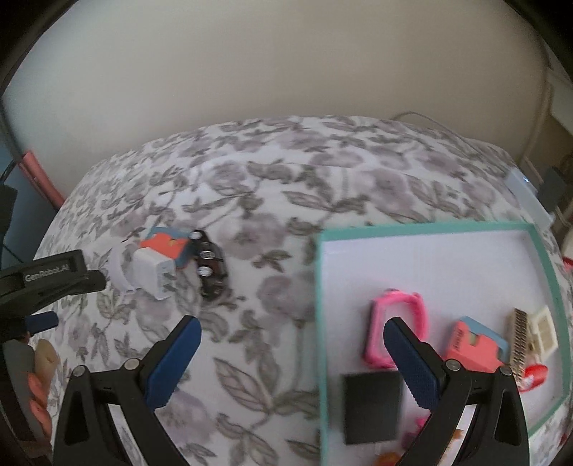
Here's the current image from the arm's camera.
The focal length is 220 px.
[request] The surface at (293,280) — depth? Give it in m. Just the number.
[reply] 0.195
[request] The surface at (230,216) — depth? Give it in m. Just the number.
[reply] 0.246
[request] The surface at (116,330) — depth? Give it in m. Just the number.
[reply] 0.187
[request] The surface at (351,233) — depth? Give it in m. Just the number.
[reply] 0.181
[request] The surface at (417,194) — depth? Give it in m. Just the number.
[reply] 0.227
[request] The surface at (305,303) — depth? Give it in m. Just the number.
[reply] 0.183
